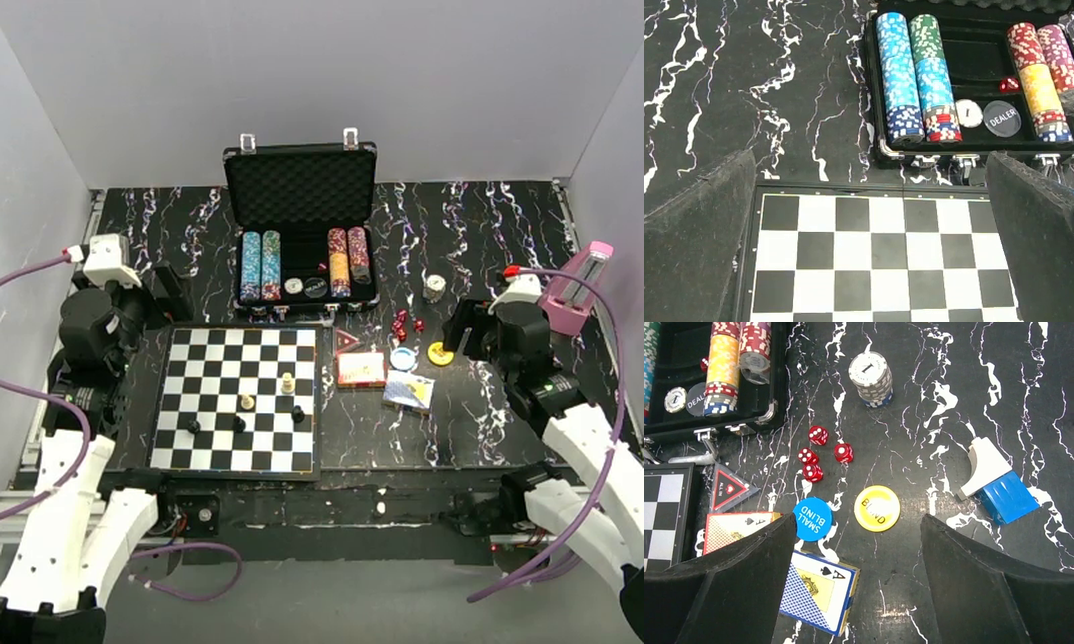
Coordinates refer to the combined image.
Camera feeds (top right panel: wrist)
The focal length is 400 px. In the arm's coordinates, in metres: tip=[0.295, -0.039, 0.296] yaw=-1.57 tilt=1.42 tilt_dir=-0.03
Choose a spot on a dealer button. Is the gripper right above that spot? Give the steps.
Dealer button: pixel (1002, 116)
Going straight down, the gripper lands at: (814, 274)
Gap right in the picture ≈ 0.222 m
Gap up in the picture ≈ 0.197 m
Picture right, in the arm's axes = (cos(yaw), sin(yaw)) = (cos(-1.57), sin(-1.57)) = (0.001, -1.000)
Picture up, in the arm's axes = (-sin(yaw), cos(yaw)) = (1.000, 0.001)
Move = gap right × picture right + gap up × picture up = 0.222 × (0.001, -1.000) + 0.197 × (1.000, 0.001) = (0.197, -0.222) m
Target = tip + move = (0.295, -0.039) + (0.197, -0.222) = (0.492, -0.261) m
Length of the move = √(0.197² + (-0.222)²) = 0.297 m
Lined up (within 0.02 m)? 0.297 ≥ 0.02, so no
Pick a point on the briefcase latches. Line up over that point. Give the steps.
Briefcase latches: pixel (962, 164)
Going straight down, the gripper lands at: (814, 274)
Gap right in the picture ≈ 0.153 m
Gap up in the picture ≈ 0.118 m
Picture right, in the arm's axes = (cos(yaw), sin(yaw)) = (cos(-1.57), sin(-1.57)) = (0.001, -1.000)
Picture up, in the arm's axes = (-sin(yaw), cos(yaw)) = (1.000, 0.001)
Move = gap right × picture right + gap up × picture up = 0.153 × (0.001, -1.000) + 0.118 × (1.000, 0.001) = (0.118, -0.153) m
Target = tip + move = (0.295, -0.039) + (0.118, -0.153) = (0.413, -0.192) m
Length of the move = √(0.118² + (-0.153)²) = 0.193 m
Lined up already (within 0.02 m)? 0.193 ≥ 0.02, so no
